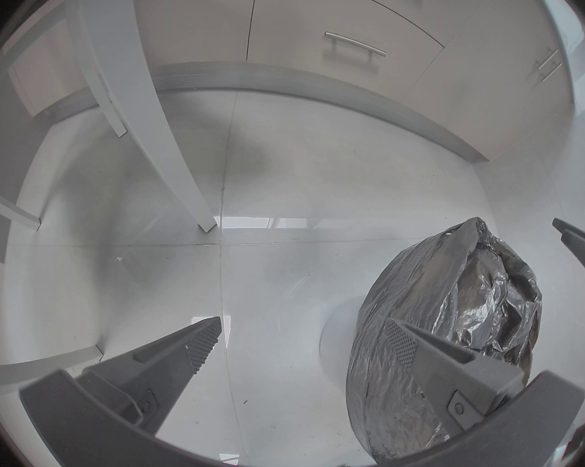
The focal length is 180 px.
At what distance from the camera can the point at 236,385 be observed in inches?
8.93

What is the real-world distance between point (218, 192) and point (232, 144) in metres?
0.129

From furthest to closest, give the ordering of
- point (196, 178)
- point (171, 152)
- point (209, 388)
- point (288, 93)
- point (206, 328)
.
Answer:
1. point (288, 93)
2. point (196, 178)
3. point (209, 388)
4. point (171, 152)
5. point (206, 328)

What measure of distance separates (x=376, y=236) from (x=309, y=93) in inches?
18.62

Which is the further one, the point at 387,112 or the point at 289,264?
the point at 387,112

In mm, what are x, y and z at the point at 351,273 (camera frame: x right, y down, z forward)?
(116, 79, 333)

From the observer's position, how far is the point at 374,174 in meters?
0.434

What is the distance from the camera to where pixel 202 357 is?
0.236ft

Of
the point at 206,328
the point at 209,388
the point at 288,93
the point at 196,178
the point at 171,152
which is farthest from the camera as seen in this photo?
the point at 288,93

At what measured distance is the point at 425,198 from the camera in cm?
46.4

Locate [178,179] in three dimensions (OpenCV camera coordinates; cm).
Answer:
(-11.3, -5.3, 15.4)

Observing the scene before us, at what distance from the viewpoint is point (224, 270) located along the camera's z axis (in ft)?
0.929

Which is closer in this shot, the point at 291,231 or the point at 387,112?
the point at 291,231

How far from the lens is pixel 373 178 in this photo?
0.427 metres

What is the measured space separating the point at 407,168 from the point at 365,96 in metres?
0.269

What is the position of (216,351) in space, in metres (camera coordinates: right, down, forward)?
(-0.126, 0.193, 0.243)

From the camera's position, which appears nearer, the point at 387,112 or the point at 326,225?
the point at 326,225

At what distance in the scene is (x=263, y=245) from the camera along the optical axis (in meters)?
0.311

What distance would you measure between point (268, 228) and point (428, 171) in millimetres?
609

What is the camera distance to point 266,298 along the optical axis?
0.285 meters

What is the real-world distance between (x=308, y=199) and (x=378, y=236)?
0.595 feet

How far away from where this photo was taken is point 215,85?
401mm

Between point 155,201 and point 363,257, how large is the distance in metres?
0.430
